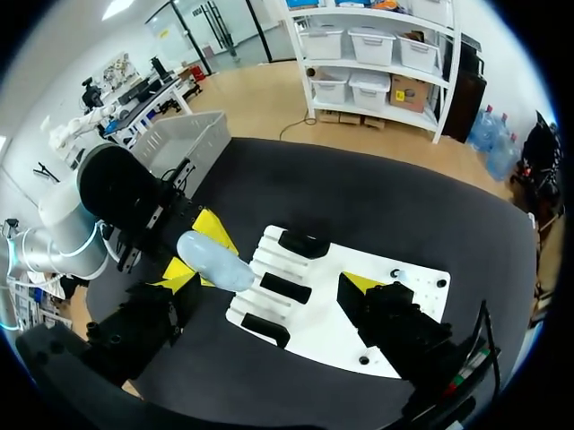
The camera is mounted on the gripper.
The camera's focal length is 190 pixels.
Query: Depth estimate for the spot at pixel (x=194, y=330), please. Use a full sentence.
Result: The estimated depth of the spot at pixel (x=194, y=330) from the camera is 9.3 in.
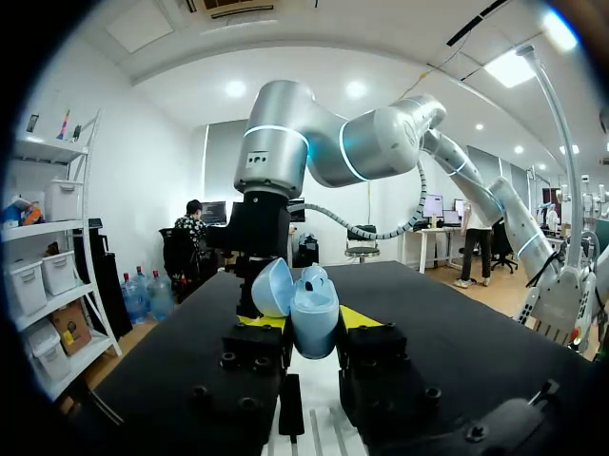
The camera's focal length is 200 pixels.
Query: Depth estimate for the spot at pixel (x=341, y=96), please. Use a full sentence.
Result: The estimated depth of the spot at pixel (x=341, y=96) from the camera is 87.2 in.
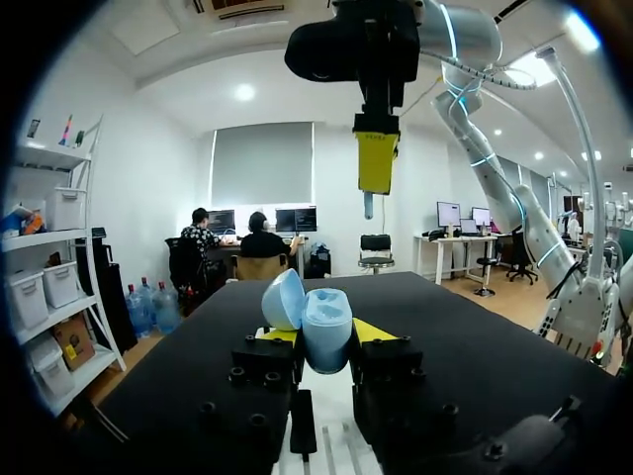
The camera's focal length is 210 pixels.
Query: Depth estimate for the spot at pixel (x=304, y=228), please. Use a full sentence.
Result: The estimated depth of the spot at pixel (x=304, y=228) from the camera is 108.5 in.
